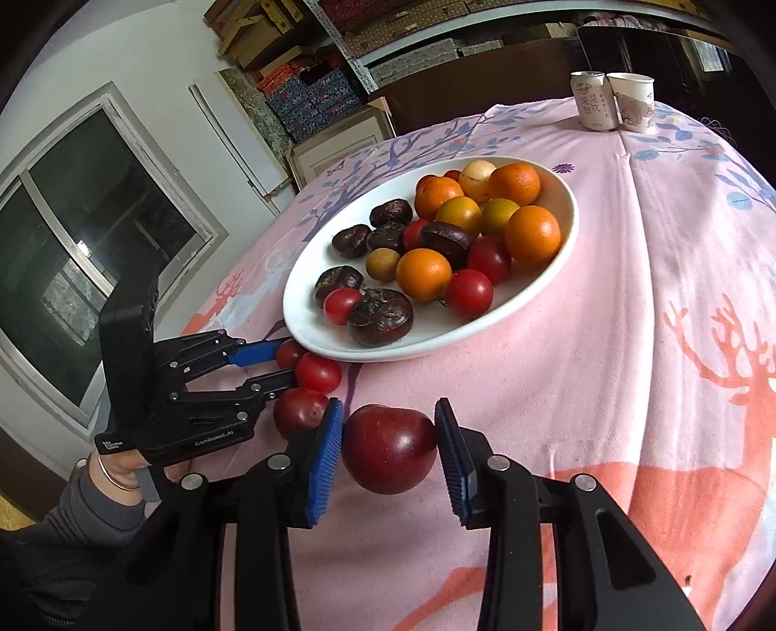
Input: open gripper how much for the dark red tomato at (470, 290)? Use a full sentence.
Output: From the image, the width of the dark red tomato at (470, 290) is estimated at 2.7 centimetres.
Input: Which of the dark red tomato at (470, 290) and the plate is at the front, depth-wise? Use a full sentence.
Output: Looking at the dark red tomato at (470, 290) and the plate, the camera sits closer to the dark red tomato.
